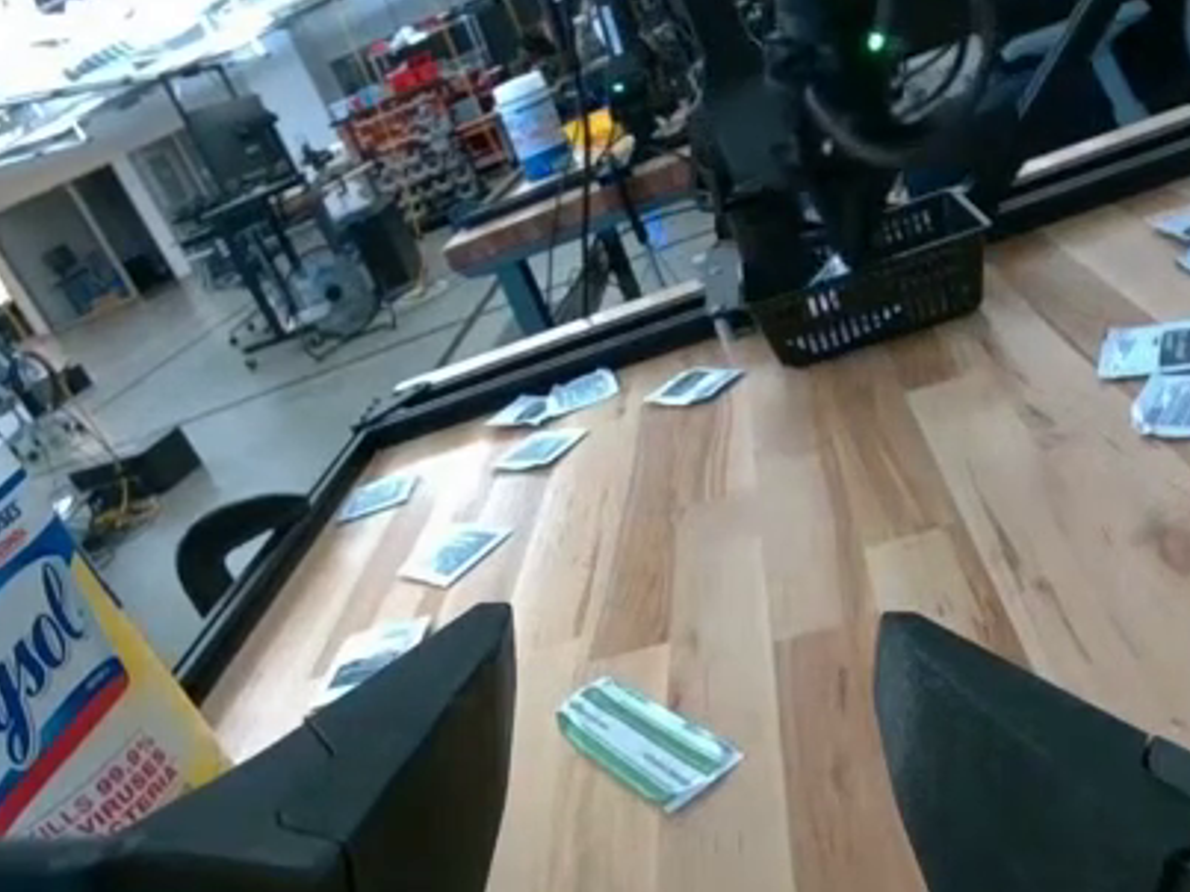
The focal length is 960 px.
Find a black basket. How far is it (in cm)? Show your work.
Position in the image: (910, 290)
Edge pixels: (764, 330), (984, 238)
Span in pixels = sqrt((984 - 764)**2 + (330 - 238)**2) = 238 px
True span ~ 15.1 cm
Distance = focal length * true span / span in pixels = 960 * 15.1 / 238 = 60.9 cm
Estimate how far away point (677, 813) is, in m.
0.329
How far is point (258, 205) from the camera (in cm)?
461.9
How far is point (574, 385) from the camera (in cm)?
78.7
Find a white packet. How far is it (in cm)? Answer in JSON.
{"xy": [1188, 409], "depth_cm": 43.9}
